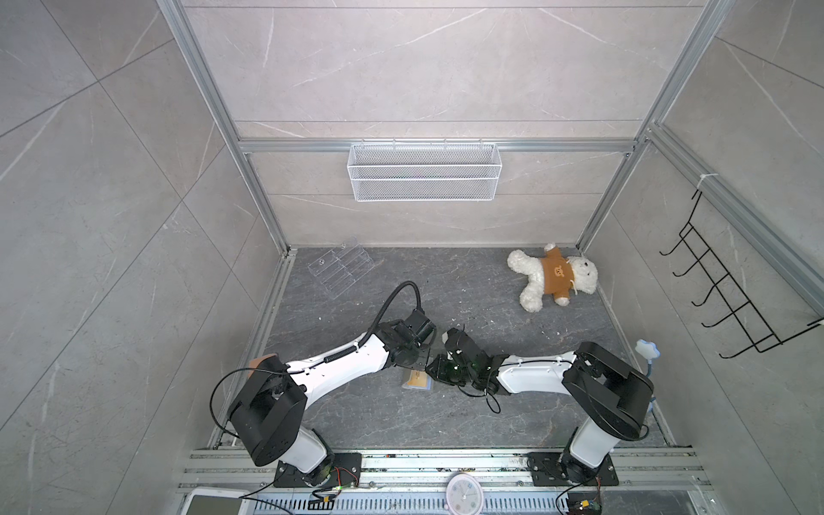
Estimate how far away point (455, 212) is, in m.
1.15
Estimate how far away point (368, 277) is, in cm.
114.4
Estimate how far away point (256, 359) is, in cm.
95.2
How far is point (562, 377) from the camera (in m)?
0.51
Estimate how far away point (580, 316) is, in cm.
103.7
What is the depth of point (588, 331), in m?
1.00
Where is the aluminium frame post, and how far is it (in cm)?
(233, 138), 90.1 cm
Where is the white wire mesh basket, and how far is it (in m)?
(372, 177), 0.898 m
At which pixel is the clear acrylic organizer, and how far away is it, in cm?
(337, 271), 110.2 cm
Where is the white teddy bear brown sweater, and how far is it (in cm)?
(555, 274), 104.3 cm
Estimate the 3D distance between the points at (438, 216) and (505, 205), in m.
0.24
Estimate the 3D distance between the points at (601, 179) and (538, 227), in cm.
25.7
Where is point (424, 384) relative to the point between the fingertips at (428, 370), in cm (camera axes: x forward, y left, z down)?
-2.1, 1.0, 3.2
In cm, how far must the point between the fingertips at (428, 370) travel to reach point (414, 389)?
6.5
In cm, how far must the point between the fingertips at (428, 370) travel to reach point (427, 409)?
10.3
